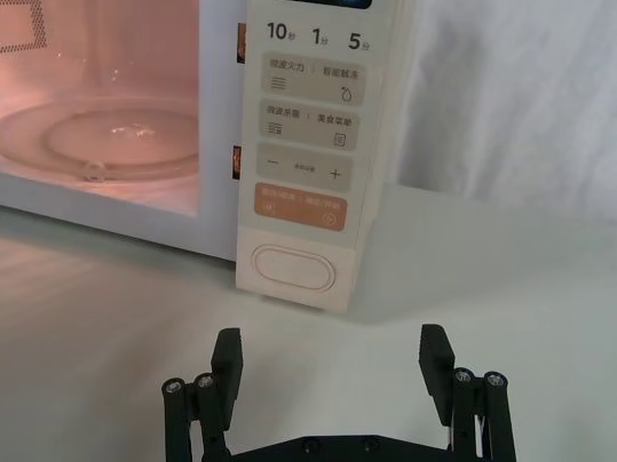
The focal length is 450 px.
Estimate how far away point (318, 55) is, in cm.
24.3
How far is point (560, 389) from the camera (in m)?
0.288
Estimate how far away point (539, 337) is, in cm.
33.1
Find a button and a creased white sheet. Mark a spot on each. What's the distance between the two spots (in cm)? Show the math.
Button: at (281, 264), depth ~ 30.5 cm
Creased white sheet: at (540, 95), depth ~ 55.8 cm
Difference across the image ~ 35.1 cm
Depth difference = 55.8 - 30.5 = 25.3 cm
Distance = sqrt(difference across the image**2 + depth difference**2) = sqrt(35.1**2 + 25.3**2) = 43.3 cm
